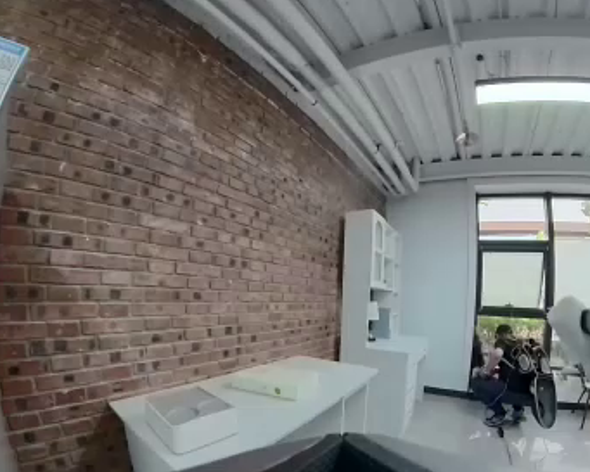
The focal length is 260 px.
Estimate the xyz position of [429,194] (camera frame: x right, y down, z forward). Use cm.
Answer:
(173.0, -61.6, 322.5)

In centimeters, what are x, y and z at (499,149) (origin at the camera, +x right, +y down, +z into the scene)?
(228.9, -116.0, 256.5)

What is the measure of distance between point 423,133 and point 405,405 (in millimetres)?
2767

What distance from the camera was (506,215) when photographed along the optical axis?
2821 millimetres

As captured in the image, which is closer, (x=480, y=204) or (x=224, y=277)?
(x=224, y=277)

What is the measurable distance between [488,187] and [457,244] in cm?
89.6

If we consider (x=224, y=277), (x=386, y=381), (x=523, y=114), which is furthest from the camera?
(x=523, y=114)

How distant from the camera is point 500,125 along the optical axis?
2.175 m

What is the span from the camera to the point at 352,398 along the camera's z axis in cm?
126.0

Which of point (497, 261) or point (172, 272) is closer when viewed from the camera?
point (172, 272)

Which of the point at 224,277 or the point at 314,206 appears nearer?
the point at 224,277

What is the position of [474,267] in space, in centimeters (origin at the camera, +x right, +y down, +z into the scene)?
(213.1, 27.5, 267.4)

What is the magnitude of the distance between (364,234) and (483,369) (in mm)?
1768

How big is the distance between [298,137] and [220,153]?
75.5 cm

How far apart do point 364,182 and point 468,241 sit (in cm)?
145.7

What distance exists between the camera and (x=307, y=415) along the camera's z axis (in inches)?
30.24

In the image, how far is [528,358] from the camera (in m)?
1.555

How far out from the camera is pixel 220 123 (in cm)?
140.8

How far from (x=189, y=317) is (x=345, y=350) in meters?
1.405

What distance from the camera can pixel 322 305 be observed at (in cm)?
203.3

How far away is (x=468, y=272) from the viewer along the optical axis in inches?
106.23

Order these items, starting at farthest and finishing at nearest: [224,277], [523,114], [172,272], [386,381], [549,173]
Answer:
1. [549,173]
2. [523,114]
3. [386,381]
4. [224,277]
5. [172,272]

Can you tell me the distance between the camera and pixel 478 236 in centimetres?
293.5
